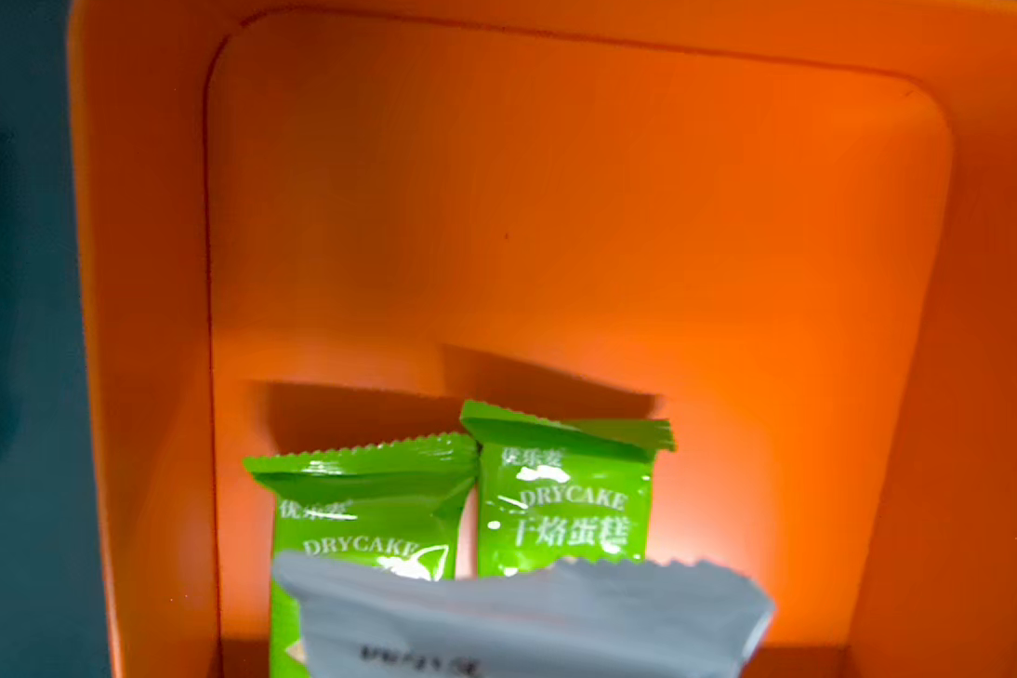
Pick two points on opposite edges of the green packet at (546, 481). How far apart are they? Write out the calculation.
True size ≈ 4.3 cm
Edges: (480, 489), (652, 470)
Size in the image = sqrt((652 - 480)^2 + (489 - 470)^2) = 173 px
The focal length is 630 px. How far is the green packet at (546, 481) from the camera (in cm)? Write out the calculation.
Depth = focal length * true size / size in the image = 630 * 4.3 / 173 = 15.7 cm
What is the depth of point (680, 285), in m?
0.156
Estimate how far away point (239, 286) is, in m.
0.148
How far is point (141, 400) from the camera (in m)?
0.115
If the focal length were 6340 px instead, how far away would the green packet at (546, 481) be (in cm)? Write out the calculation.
Depth = focal length * true size / size in the image = 6340 * 4.3 / 173 = 157.6 cm
